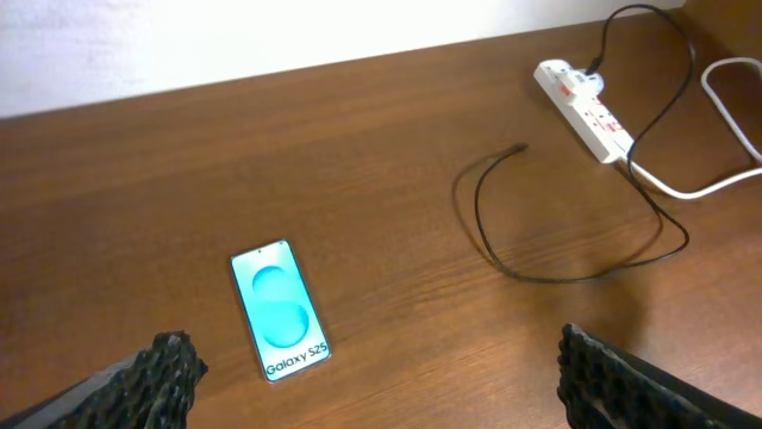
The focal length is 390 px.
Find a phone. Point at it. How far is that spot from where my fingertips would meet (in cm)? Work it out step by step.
Where the fingertips would meet: at (377, 352), depth ≈ 9.5 cm
Phone: at (283, 323), depth ≈ 41.4 cm
Forward = object depth − fingertip depth = 41.4 − 9.5 = 31.9 cm
Right of the fingertips ≈ -10.4 cm
Down from the fingertips ≈ 8.2 cm
Distance = √(forward² + right² + down²) = √(31.9² + (-10.4)² + 8.2²) = 34.5 cm
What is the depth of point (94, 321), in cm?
39.8
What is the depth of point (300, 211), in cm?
49.1
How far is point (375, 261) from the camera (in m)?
0.47
